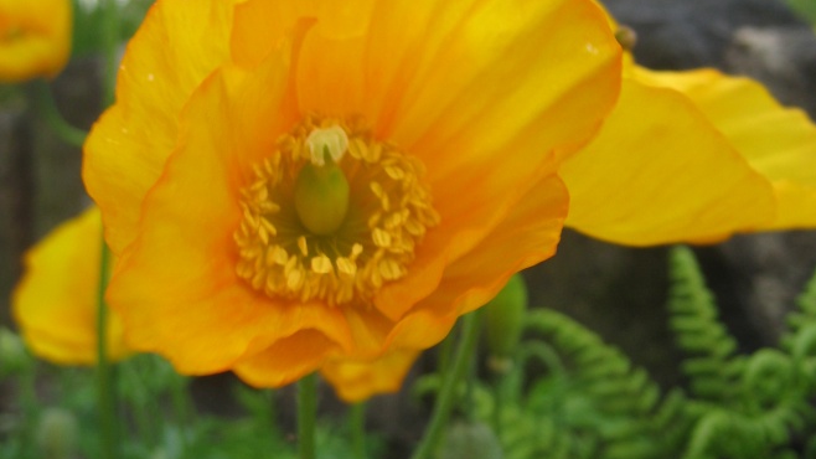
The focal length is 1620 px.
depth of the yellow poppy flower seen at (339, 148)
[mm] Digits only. 203
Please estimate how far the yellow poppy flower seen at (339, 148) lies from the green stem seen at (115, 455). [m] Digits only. 0.118
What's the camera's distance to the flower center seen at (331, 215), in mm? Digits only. 206
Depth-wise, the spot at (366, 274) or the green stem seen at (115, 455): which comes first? spot at (366, 274)
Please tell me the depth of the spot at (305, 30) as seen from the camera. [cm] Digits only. 20.0
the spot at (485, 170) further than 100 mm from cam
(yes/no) Yes.
